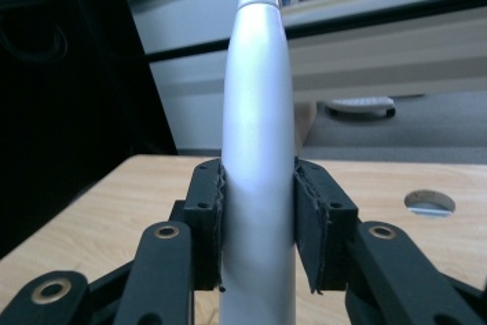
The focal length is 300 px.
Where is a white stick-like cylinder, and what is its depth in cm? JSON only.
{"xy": [257, 299], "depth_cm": 8.9}
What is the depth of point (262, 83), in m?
0.10
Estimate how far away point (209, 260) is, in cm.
7.7
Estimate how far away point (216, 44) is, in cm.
117.3
